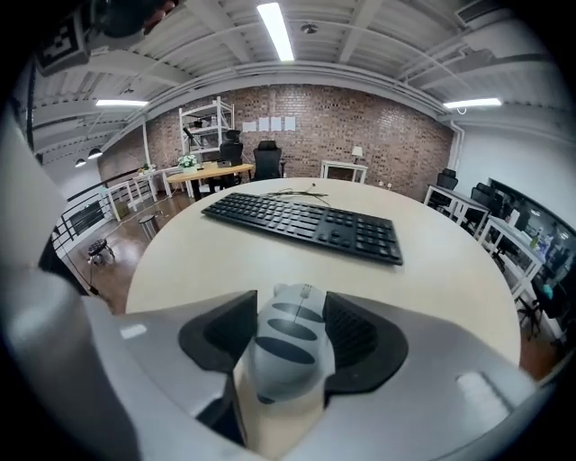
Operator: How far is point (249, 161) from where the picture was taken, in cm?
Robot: 302.7 cm
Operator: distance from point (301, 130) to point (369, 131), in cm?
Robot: 154.0 cm
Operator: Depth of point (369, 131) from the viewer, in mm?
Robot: 2386 mm
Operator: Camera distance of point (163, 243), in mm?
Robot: 231 mm
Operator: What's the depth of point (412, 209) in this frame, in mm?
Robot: 446 mm
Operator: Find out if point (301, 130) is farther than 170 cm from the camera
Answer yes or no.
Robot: Yes
